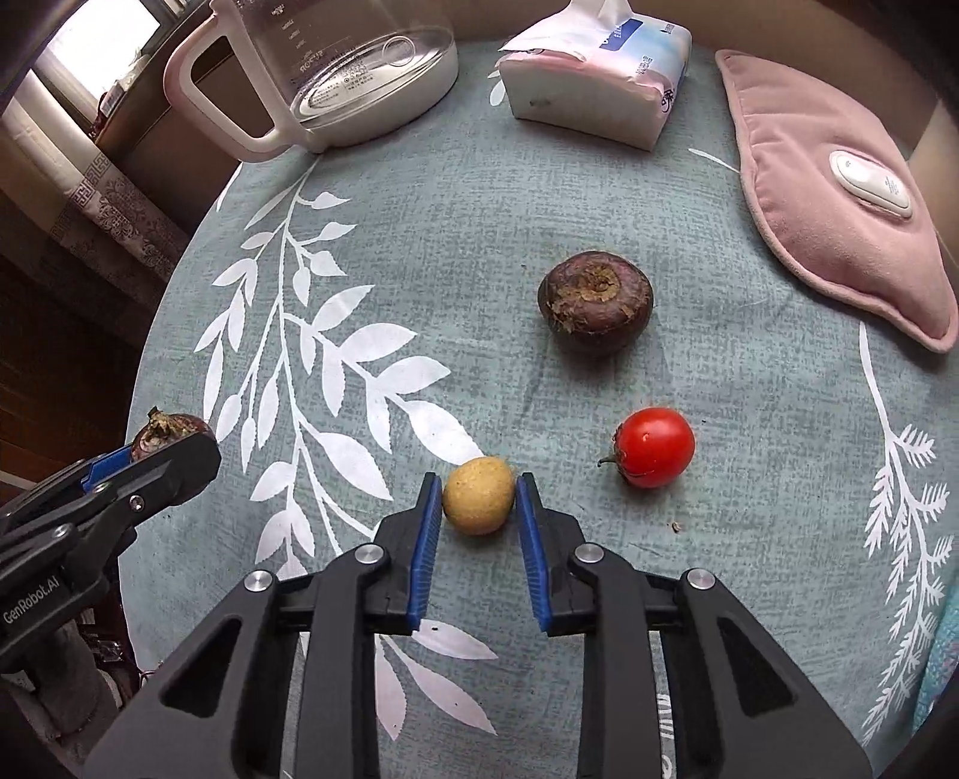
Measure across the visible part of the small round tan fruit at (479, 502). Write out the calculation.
True size ≈ 2.8 cm
Edge pixels: (479, 456), (479, 536)
Size in the image = 536 - 456 = 80 px
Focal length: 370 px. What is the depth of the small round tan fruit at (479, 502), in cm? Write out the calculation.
Distance = focal length · true size / size in the image = 370 · 2.8 / 80 = 12.9 cm
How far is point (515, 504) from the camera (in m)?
0.13
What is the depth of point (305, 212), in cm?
20.3
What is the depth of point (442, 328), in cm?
15.6
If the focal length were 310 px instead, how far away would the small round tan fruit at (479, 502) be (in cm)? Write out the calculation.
Distance = focal length · true size / size in the image = 310 · 2.8 / 80 = 10.8 cm
